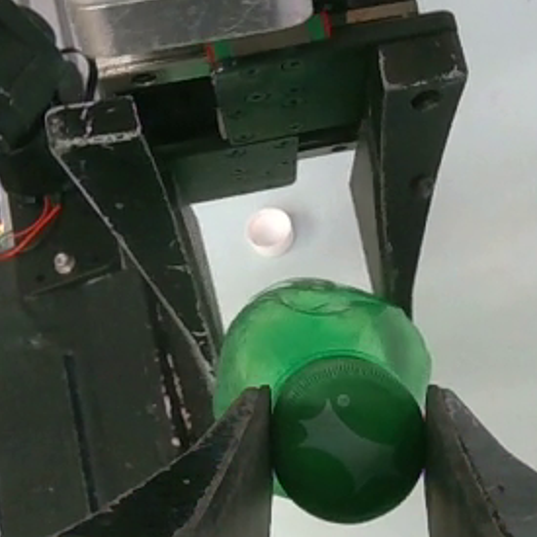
Question: Would the robot find the green cap at 350,424 too wide for its fingers, which open to 3.7cm?
A: Yes B: No
Answer: B

Question: Which horizontal direction should the green cap at 350,424 be moved so that it is in the centre of the image, not off to one side?
A: right B: left
Answer: B

